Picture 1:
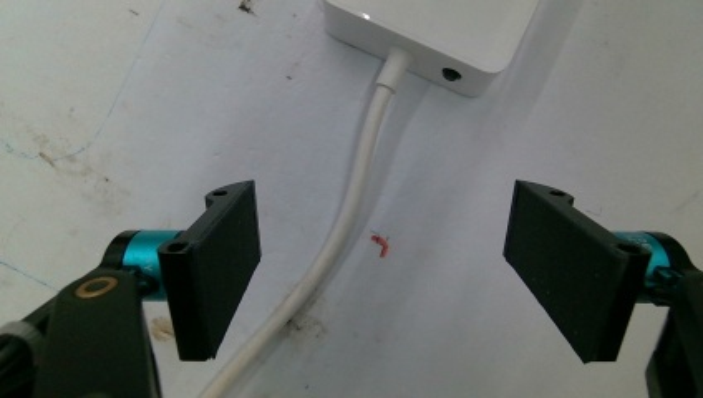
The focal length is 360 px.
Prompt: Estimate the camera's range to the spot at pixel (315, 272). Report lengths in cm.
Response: approx. 17 centimeters

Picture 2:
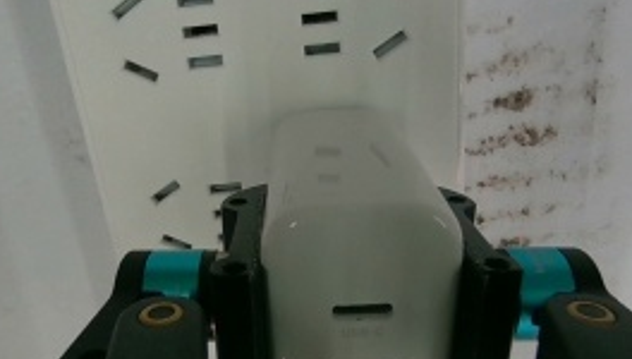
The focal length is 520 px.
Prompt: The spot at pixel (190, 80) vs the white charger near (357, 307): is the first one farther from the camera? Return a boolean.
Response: true

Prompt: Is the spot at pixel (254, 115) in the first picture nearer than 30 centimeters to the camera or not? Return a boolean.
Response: true

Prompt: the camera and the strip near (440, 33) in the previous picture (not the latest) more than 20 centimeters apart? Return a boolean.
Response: false

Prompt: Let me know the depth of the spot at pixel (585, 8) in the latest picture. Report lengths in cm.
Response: approx. 14 centimeters

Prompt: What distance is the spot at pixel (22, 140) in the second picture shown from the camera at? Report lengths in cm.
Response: approx. 15 centimeters

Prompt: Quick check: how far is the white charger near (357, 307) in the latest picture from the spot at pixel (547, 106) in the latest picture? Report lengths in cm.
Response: approx. 10 centimeters

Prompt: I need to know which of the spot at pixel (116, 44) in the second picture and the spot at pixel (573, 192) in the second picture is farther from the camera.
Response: the spot at pixel (573, 192) in the second picture

